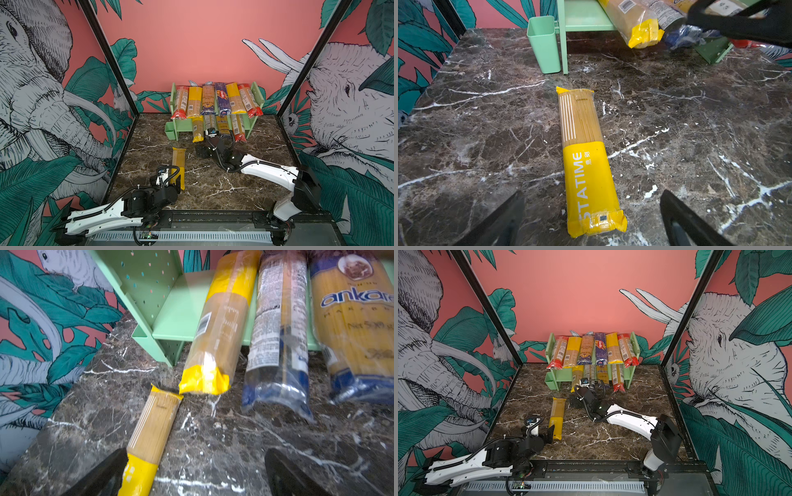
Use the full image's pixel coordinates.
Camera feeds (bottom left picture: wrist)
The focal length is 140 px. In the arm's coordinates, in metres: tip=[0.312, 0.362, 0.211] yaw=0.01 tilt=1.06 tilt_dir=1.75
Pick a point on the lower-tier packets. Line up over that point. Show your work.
Lower-tier packets: at (215, 345)
Where the gripper would land: (224, 464)
Error right in the image ≈ 0.020 m, ignoring height (the point only appears left of the landing spot because of the viewpoint)
Error up in the image ≈ 0.112 m
Image right, in the arm's axes = (cos(yaw), sin(yaw)) = (cos(0.01), sin(0.01)) = (1.000, 0.010)
Image up, in the arm's axes = (-sin(yaw), cos(yaw)) = (-0.010, 1.000)
Move = error right * image right + error up * image up = 0.020 * (1.000, 0.010) + 0.112 * (-0.010, 1.000) = (0.019, 0.112) m
New position = tip + move = (0.312, 0.362) + (0.019, 0.112) = (0.331, 0.474) m
Length of the move = sqrt(0.019^2 + 0.112^2) = 0.114 m
Lined up already (within 0.02 m)? 0.114 >= 0.02, so no
